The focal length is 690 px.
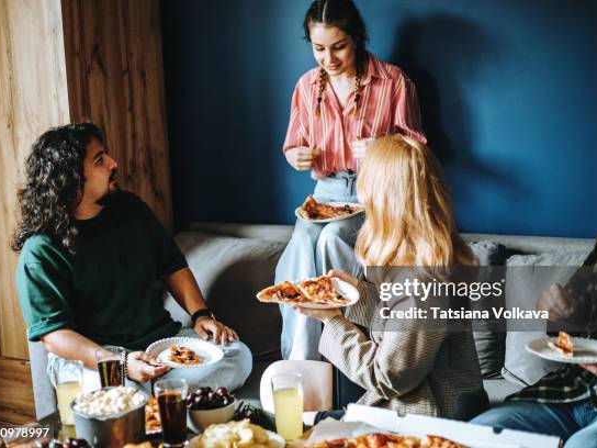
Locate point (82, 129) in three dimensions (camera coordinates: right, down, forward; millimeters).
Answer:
(-739, -326, 2364)

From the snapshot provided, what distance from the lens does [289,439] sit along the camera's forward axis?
1564mm

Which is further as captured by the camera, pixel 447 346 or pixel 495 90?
pixel 495 90

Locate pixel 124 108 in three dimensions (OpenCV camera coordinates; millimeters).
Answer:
(-770, -512, 3048)

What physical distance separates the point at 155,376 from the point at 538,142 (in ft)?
5.59

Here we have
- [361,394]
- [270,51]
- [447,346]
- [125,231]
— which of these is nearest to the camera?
[447,346]

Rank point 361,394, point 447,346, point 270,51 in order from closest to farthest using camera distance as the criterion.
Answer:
point 447,346 < point 361,394 < point 270,51

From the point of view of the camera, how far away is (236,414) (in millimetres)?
1631

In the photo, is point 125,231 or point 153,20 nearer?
point 125,231

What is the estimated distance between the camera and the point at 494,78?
8.97 ft

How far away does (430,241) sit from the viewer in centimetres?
172

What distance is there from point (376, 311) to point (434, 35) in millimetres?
1479

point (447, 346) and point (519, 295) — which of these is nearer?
point (447, 346)

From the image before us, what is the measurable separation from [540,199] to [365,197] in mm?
1203

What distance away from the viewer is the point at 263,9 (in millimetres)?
3133

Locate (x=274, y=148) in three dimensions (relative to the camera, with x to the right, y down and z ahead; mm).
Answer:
(-111, -353, 3228)

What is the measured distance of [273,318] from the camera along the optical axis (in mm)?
2755

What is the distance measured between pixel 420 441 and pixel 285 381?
13.8 inches

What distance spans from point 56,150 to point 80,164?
0.09 metres

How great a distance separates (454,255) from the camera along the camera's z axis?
1747mm

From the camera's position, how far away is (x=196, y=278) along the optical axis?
115 inches

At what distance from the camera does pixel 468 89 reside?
2.78m

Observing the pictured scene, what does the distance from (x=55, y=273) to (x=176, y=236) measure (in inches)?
38.6
